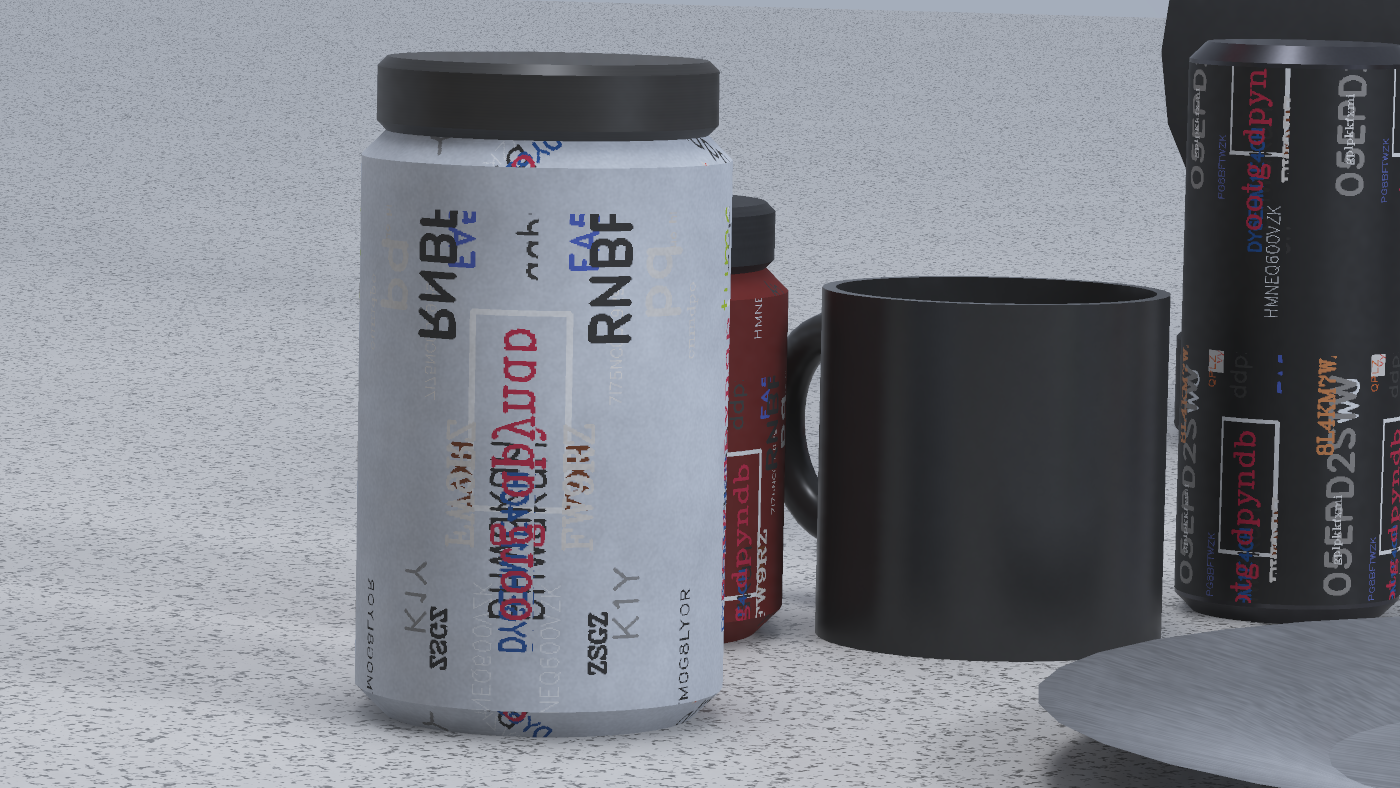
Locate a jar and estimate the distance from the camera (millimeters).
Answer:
[543,393], 1060 millimeters

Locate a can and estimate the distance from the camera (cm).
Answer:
(1290, 332), 124.1 cm

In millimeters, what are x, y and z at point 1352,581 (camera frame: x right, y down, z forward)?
(151, 43, 1250)

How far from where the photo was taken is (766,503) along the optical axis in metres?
1.20

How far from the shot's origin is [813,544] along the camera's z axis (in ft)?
4.52

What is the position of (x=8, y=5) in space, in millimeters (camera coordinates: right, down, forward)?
(-712, -400, 5552)

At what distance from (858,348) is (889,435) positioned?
21 mm

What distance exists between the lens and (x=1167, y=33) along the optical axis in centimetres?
162.4

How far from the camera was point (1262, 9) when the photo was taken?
160.5cm

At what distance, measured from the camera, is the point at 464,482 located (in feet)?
3.49

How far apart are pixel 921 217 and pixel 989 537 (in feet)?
4.71

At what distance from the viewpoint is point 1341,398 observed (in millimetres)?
1244

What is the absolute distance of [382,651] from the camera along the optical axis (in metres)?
1.08

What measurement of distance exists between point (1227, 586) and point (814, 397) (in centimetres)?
50.4

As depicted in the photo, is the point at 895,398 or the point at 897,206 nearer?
the point at 895,398

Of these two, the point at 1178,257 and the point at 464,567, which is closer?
the point at 464,567

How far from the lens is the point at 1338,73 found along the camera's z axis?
4.053 feet

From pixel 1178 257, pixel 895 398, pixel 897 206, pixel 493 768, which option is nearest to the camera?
pixel 493 768

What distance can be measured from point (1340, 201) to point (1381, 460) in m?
0.06
